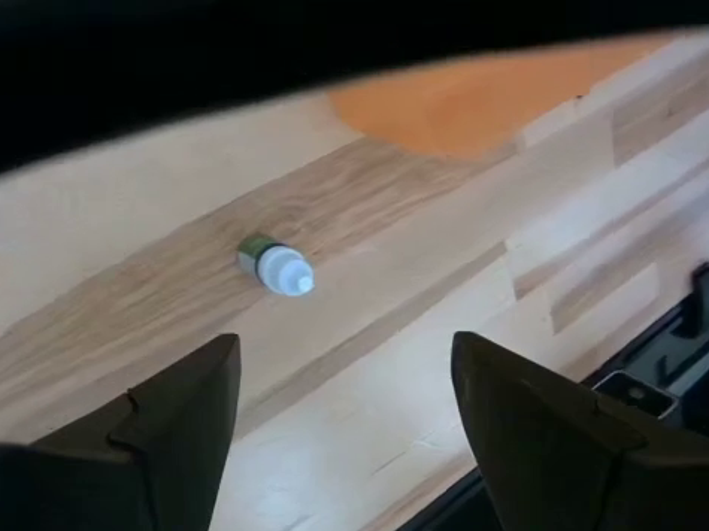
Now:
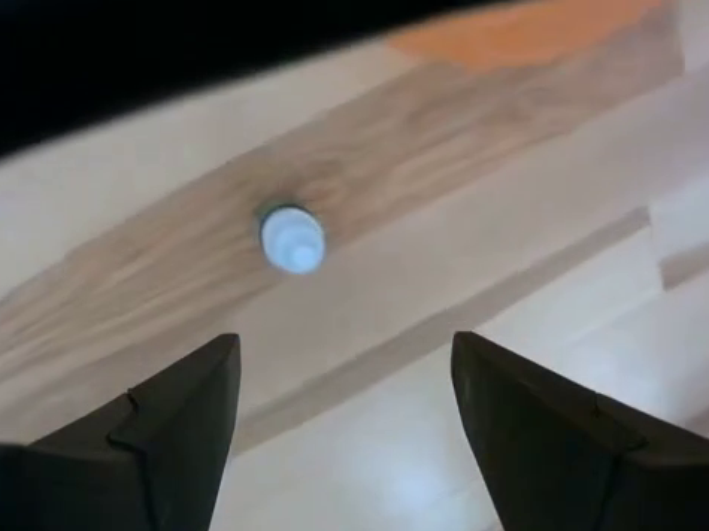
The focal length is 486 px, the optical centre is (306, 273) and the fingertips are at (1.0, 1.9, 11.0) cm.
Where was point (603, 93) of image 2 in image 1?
[474, 162]
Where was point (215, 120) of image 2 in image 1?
[205, 174]
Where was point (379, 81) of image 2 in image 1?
[331, 150]
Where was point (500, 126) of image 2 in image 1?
[412, 183]
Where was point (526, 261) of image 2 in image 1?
[430, 281]
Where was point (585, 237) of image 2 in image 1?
[467, 263]
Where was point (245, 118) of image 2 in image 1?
[230, 173]
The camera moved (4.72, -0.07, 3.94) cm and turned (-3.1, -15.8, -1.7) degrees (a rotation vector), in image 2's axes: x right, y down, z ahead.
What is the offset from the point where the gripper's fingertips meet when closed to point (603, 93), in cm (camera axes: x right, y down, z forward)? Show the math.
Same point in image 1: (474, 162)
Lens distortion: small
Without the rotation = (474, 162) rotated by (3.1, 15.8, 1.7) degrees = (653, 122)
Parallax in x = 653 - 603 = 50 px
Pixels from centre = 653 - 306 = 347 px
Depth = (focal length * move right - pixels from centre * move ahead) / parallax = (486 * 4.72 - 347 * 3.94) / 50 = (2293.92 - 1367.18) / 50 = 926.74 / 50 = 18.5 cm
Right of the camera: about 11.5 cm
Down from the camera: about -6.9 cm
From the fingertips = (right, down, depth) - fingertips = (11.5, -6.9, 18.5) - (1.0, 1.9, 11.0) = (10.5, -8.8, 7.5) cm
Would closing now pinch that exact spot? no
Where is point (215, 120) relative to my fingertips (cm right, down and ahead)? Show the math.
Same point in image 1: (205, 174)
Lens distortion: small
Without the rotation = (205, 174) rotated by (3.1, 15.8, 1.7) degrees = (343, 147)
Parallax in x = 343 - 215 = 128 px
Pixels from centre = 343 - 306 = 37 px
Depth = (focal length * move right - pixels from centre * move ahead) / parallax = (486 * 4.72 - 37 * 3.94) / 128 = (2293.92 - 145.78) / 128 = 2148.14 / 128 = 16.8 cm
Right of the camera = (x - centre x) * depth / focal length = (215 - 306) * 16.8 / 486 = -3.1 cm
Down from the camera = (y - centre y) * depth / focal length = (120 - 273) * 16.8 / 486 = -5.3 cm
From the fingertips = (right, down, depth) - fingertips = (-3.1, -5.3, 16.8) - (1.0, 1.9, 11.0) = (-4.1, -7.2, 5.8) cm
Would closing now pinch that exact spot? no
